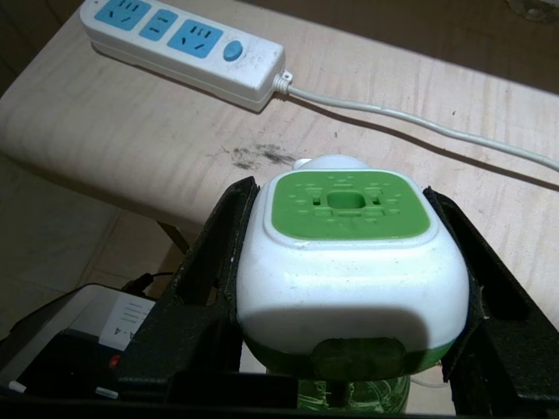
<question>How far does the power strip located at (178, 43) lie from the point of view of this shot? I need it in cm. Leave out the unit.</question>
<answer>30.0</answer>
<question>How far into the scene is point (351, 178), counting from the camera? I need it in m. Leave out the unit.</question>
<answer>0.098</answer>
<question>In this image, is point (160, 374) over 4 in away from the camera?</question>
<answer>no</answer>
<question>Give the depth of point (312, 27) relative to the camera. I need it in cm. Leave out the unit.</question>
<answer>35.6</answer>
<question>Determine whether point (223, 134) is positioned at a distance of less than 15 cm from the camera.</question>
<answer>no</answer>
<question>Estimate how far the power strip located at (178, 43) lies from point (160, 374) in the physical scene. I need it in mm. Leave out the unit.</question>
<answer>291</answer>
